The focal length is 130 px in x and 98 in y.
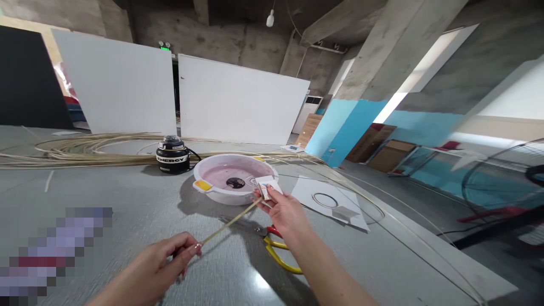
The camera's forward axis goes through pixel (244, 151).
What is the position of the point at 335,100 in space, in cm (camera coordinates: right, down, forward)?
(154.1, -114.2, 225.2)

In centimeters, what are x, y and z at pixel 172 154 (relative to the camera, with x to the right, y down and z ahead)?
(-27.0, 1.4, 49.9)

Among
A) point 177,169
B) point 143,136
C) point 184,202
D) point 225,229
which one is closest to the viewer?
point 225,229

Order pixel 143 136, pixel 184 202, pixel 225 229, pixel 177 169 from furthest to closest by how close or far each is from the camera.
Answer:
1. pixel 143 136
2. pixel 177 169
3. pixel 184 202
4. pixel 225 229

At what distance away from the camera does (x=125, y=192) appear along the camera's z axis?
430 mm

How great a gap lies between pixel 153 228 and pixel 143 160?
0.368 metres

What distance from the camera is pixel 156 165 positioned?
575mm

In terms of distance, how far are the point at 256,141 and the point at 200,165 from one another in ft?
2.235

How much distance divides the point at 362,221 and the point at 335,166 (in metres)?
3.068

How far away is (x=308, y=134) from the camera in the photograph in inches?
118.90

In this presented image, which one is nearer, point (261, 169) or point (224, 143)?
point (261, 169)

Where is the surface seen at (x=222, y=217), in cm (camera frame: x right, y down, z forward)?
(-6.3, 24.2, 37.3)

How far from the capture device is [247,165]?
57.5 cm

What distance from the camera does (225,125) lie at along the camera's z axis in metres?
0.942

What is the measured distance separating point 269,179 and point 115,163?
622mm

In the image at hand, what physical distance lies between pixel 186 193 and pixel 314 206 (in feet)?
1.454

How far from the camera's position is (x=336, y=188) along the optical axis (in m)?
0.601

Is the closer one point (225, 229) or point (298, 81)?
point (225, 229)

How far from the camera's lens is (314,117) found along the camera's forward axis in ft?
9.527

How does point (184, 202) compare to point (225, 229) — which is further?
point (184, 202)

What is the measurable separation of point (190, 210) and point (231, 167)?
0.915 feet

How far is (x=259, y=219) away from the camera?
0.377 m

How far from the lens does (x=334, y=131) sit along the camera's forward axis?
2.319 meters
